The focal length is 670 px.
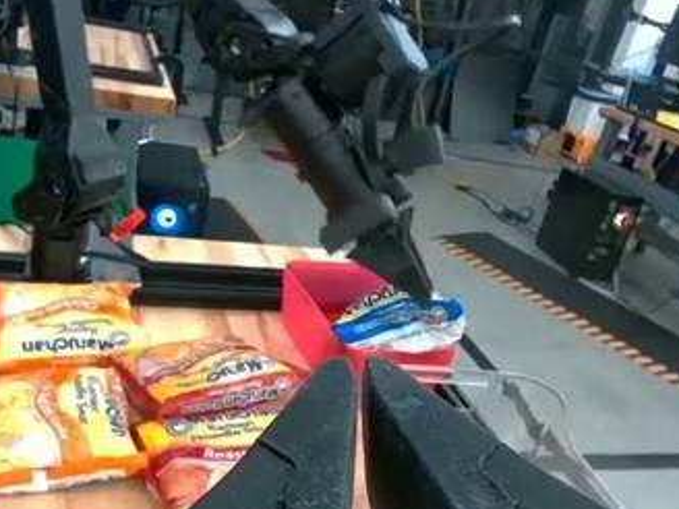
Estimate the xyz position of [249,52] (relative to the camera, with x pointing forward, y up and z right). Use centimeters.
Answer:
(52.3, 15.5, -7.0)

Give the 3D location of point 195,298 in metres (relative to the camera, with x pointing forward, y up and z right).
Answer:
(0.732, -0.049, -0.158)

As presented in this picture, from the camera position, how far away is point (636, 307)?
136.16 inches

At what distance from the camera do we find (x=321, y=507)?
0.201 ft

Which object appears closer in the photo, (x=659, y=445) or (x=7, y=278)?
(x=7, y=278)

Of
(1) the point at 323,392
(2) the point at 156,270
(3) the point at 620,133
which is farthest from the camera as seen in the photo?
(3) the point at 620,133

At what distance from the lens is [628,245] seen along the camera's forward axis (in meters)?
3.672

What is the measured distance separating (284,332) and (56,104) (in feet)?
1.050

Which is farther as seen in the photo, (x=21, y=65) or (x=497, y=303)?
(x=497, y=303)

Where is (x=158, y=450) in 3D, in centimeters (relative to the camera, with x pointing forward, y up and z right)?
(48.0, -14.2, -13.2)

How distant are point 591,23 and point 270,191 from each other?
10.370 ft

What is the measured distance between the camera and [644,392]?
8.752 feet

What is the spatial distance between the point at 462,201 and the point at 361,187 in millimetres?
4054

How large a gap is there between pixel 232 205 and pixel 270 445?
134.54 inches

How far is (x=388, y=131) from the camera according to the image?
53.7 centimetres

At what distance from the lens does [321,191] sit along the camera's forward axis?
0.546 m

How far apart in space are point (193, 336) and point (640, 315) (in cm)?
316.7

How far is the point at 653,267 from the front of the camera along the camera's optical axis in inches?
148.60

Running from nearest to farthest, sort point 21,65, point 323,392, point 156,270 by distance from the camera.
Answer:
1. point 323,392
2. point 156,270
3. point 21,65

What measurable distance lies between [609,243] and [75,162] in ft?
11.116

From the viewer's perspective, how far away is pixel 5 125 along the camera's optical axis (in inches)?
64.00

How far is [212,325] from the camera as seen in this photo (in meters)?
0.702
